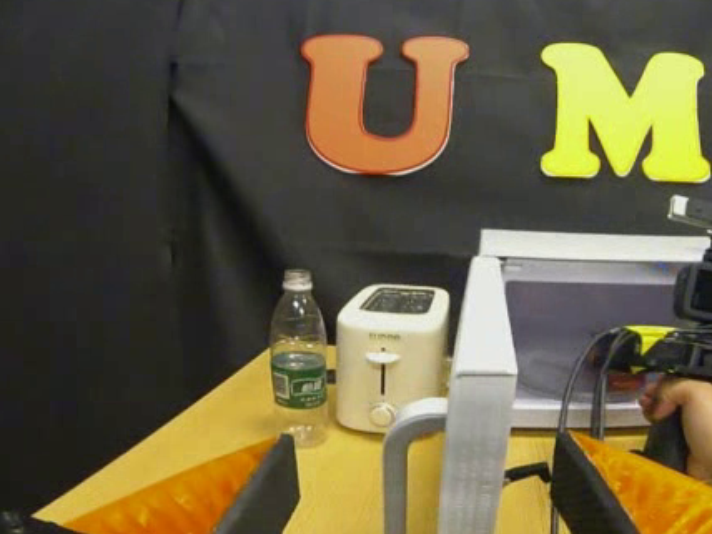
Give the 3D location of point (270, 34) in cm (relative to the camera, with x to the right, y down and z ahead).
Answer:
(-18.1, -50.2, 93.0)

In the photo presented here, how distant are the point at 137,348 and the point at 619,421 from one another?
810mm

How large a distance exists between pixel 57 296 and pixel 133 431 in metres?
0.338

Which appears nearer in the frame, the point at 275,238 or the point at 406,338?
the point at 406,338

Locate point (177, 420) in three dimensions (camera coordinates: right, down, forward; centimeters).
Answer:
(-21.9, 21.1, 59.5)

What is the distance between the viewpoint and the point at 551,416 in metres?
0.535

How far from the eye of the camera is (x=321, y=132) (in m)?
0.948

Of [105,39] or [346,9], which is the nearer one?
[105,39]

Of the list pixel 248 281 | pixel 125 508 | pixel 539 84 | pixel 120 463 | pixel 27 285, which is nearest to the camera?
pixel 125 508

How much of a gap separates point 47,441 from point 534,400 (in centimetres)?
79.2

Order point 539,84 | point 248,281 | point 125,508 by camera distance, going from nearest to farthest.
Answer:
point 125,508, point 539,84, point 248,281

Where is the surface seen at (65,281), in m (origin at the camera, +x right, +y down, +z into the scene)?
(-0.486, 0.041, 0.794)

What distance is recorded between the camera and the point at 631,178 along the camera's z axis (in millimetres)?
869

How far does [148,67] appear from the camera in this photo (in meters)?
0.861

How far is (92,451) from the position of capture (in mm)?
849

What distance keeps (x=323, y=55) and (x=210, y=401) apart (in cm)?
71.4

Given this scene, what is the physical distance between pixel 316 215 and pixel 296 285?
450 millimetres

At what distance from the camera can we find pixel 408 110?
3.035ft

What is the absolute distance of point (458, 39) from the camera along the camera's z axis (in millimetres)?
893

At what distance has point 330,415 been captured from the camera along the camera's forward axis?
0.639 metres

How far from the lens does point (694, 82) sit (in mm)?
812

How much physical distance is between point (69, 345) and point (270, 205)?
0.468 meters

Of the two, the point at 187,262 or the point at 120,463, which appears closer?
the point at 120,463
